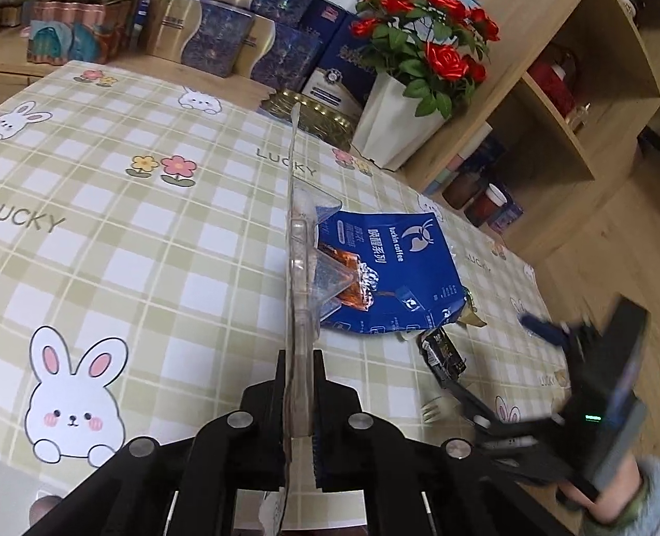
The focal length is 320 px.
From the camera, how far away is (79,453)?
0.122 metres

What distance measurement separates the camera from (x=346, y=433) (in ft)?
0.251

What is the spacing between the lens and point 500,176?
961 mm

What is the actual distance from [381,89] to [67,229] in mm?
586

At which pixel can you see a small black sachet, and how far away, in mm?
(443, 357), 323 mm

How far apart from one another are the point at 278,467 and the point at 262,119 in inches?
20.43

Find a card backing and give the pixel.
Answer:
(300, 264)

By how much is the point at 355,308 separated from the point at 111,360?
0.667ft

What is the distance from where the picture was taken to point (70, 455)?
117mm

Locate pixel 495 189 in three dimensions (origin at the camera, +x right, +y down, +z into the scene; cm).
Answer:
(44.6, -21.0, 75.6)

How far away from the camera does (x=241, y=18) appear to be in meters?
0.500

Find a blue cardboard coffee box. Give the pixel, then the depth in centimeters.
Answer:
(396, 274), 31.7 centimeters

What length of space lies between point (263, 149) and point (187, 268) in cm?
24.3

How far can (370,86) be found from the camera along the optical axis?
741mm

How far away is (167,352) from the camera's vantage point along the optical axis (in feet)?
0.648

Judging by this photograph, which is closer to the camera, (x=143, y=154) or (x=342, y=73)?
(x=143, y=154)

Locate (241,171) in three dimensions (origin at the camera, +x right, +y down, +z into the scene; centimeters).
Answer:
(-10.6, -11.8, 36.5)

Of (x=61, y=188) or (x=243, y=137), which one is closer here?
(x=61, y=188)

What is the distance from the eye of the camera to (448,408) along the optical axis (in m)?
0.311

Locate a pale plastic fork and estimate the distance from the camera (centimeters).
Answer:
(435,406), 30.2 centimeters

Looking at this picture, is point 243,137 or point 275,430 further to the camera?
point 243,137
